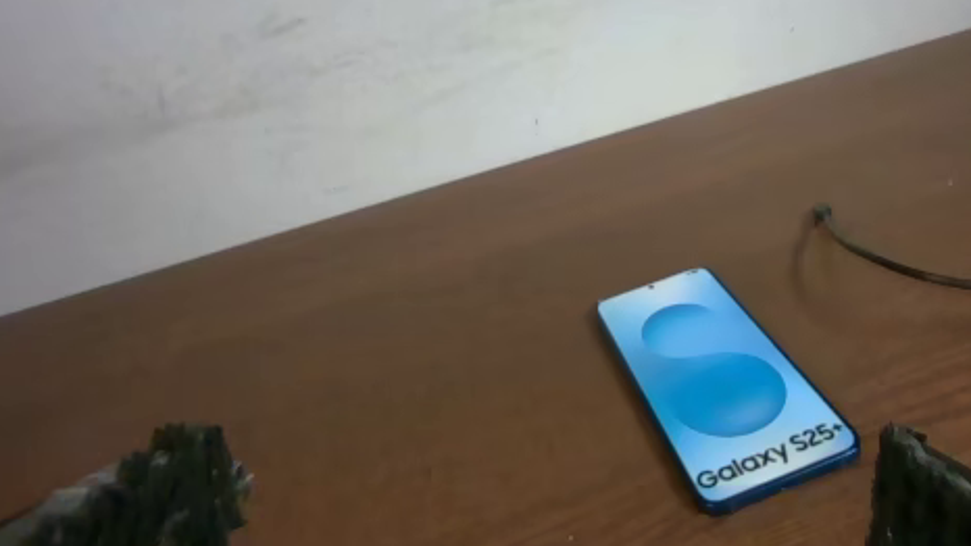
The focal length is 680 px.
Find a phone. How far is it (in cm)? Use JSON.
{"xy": [757, 432], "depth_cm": 30.1}
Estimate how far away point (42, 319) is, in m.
0.55
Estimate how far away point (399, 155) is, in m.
0.60
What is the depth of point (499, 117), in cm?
61.2
